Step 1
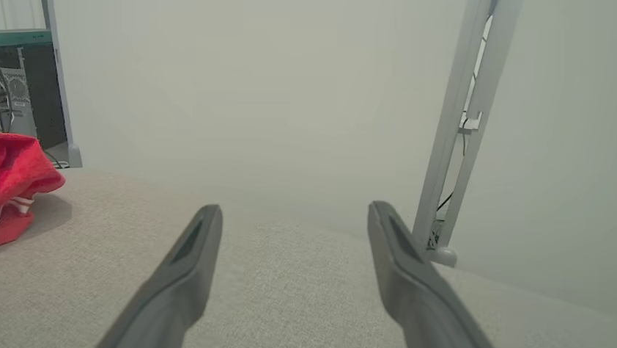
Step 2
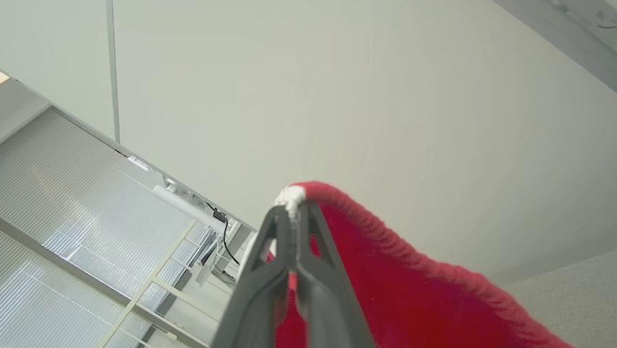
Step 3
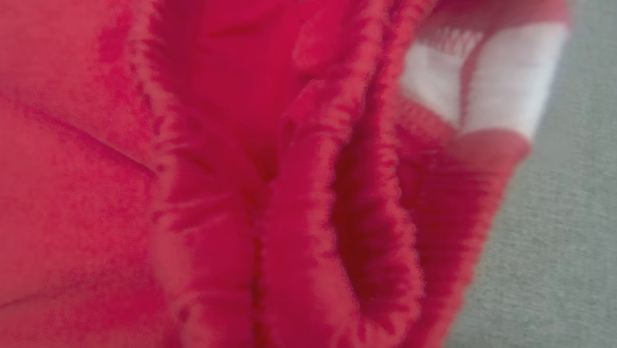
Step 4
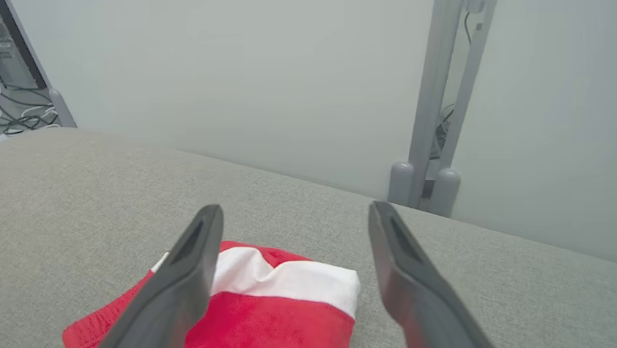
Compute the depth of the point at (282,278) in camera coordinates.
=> About 240 millimeters.
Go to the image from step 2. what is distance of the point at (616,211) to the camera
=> About 637 millimeters.
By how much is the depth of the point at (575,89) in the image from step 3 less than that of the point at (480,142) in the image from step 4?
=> 418 millimeters.
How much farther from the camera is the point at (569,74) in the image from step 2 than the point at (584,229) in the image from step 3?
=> 394 millimeters.
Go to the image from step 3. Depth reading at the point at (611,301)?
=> About 121 millimeters.
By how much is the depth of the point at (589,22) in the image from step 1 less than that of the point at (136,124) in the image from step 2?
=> 602 millimeters.
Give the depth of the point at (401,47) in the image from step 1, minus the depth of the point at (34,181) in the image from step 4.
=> 186 millimeters.
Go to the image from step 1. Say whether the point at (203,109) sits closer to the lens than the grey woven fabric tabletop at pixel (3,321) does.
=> No.
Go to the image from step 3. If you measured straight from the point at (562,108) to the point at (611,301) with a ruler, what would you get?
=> About 68 millimeters.
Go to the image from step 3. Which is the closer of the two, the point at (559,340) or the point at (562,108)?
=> The point at (559,340).
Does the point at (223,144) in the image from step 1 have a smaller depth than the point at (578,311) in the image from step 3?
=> No.
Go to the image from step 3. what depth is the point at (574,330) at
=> About 117 millimeters.
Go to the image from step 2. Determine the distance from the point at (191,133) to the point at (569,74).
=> About 863 millimeters.
